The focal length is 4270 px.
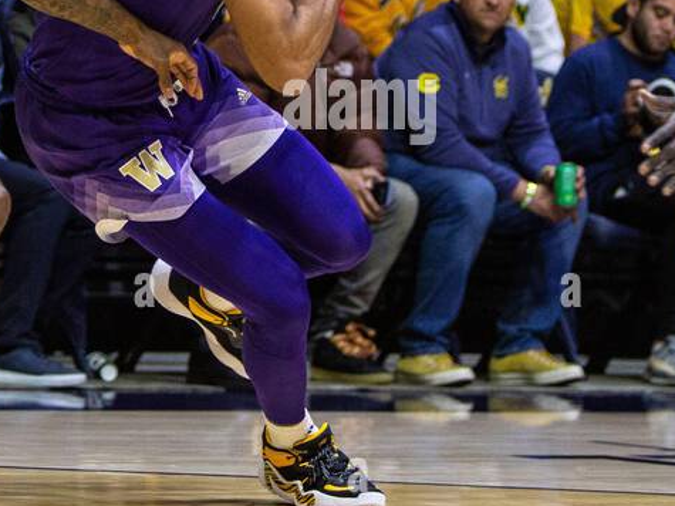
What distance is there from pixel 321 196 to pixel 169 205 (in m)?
0.43

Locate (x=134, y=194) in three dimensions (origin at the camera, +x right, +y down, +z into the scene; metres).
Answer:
(-0.43, -0.12, 8.95)

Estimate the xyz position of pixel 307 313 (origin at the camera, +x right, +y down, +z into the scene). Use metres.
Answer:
(-0.06, 0.13, 9.22)

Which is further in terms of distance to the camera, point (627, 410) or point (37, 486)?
point (627, 410)

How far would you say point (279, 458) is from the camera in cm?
924

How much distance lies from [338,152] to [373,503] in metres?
7.00

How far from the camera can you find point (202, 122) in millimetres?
9225

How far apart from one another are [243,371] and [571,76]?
26.8 ft

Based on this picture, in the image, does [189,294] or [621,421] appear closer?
[189,294]

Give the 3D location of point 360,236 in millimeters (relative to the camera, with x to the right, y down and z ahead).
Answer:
(49, -36, 9290)

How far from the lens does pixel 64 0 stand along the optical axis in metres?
8.66

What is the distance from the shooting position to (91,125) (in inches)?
359

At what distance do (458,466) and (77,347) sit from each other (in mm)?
4753

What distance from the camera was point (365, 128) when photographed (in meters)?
15.9

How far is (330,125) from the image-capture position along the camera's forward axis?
15.8 metres

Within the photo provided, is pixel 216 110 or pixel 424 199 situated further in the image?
pixel 424 199

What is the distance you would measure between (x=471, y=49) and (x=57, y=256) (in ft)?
7.00

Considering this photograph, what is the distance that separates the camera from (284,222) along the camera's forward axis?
9204 millimetres

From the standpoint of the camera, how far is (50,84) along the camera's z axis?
9209 millimetres

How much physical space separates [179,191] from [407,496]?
3.50 feet

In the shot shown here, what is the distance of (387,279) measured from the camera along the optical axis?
16.8m
